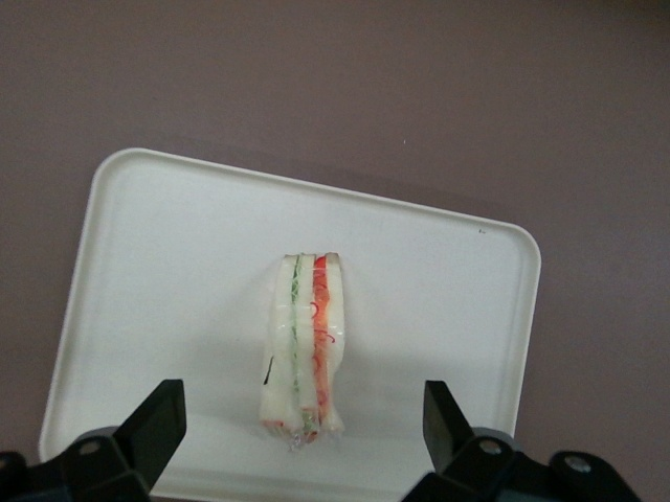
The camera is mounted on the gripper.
measured distance the spot at pixel (507,226) to the sandwich at (305,349): 21 cm.
the tray at (158,272) depth value: 33 cm.
depth reading for the spot at pixel (462,98): 37 cm.
depth reading for the spot at pixel (29,270): 32 cm.
